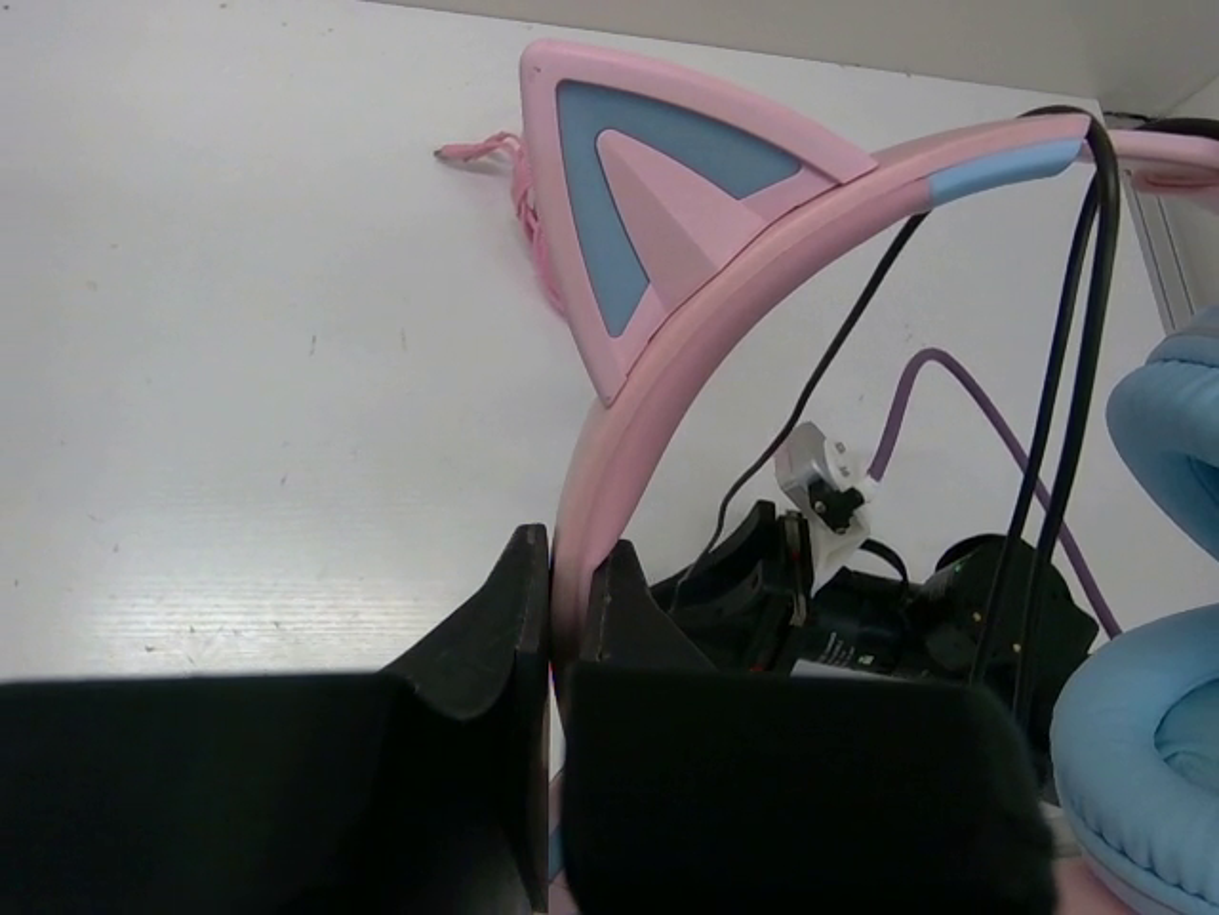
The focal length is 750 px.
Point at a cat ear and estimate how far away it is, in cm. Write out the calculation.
Location: (661, 166)
Edges: (531, 45), (725, 265)
Apparent span = sqrt((725 - 531)^2 + (265 - 45)^2) = 293 px
Actual span: about 4.1 cm
Distance from the camera = focal length * actual span / apparent span = 750 * 4.1 / 293 = 10.5 cm
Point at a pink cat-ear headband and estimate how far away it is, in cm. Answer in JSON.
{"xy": [688, 201], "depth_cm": 11.0}
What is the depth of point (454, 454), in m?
0.55
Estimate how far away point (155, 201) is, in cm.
54.9
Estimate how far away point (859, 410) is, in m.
0.63
